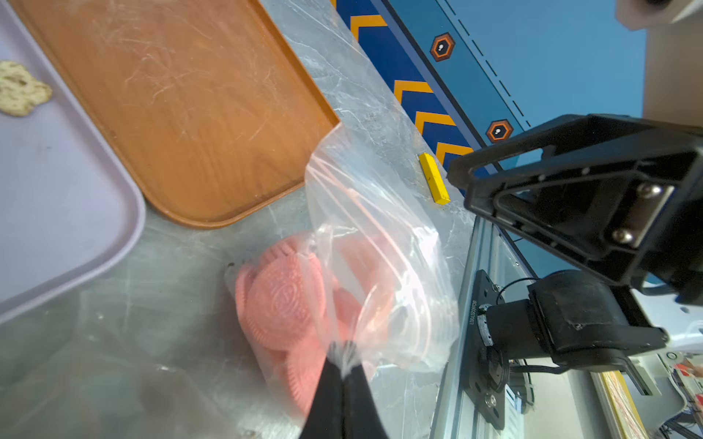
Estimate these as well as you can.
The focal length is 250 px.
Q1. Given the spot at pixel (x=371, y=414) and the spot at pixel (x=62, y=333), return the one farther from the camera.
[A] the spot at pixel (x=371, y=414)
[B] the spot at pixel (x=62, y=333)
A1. B

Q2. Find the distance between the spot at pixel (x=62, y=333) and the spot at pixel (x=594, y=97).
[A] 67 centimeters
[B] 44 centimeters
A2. A

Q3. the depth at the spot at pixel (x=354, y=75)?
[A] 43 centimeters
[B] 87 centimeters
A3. A

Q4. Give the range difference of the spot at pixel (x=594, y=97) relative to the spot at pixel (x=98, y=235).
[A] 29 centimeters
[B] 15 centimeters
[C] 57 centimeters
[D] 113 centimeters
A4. A

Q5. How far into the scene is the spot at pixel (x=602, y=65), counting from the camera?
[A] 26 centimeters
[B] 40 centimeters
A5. B

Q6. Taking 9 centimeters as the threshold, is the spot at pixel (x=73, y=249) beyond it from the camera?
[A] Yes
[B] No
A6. A

